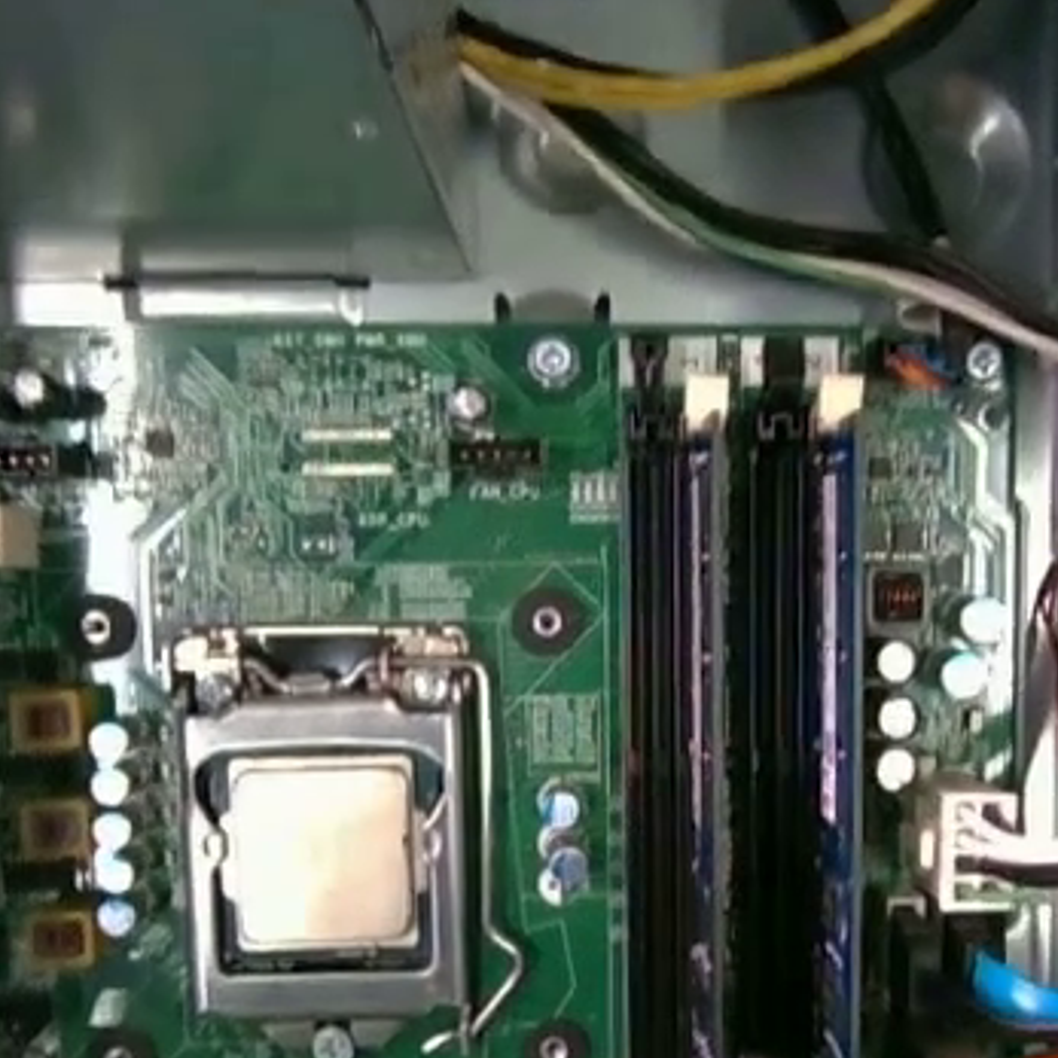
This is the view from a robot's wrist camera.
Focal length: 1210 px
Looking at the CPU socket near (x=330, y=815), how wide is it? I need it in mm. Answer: 48 mm
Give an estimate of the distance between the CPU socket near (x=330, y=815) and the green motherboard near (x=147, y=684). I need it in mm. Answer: 38 mm
